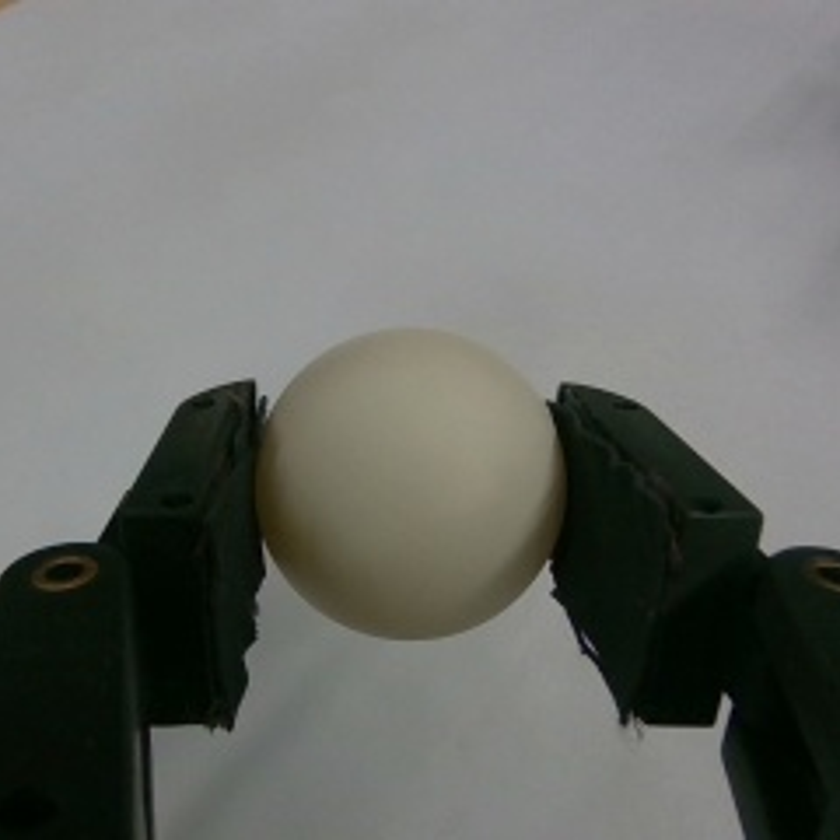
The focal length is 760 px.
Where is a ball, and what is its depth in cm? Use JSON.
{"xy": [411, 453], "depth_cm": 7.6}
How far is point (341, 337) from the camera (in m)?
0.247
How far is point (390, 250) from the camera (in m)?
0.268
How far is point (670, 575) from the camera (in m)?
0.064
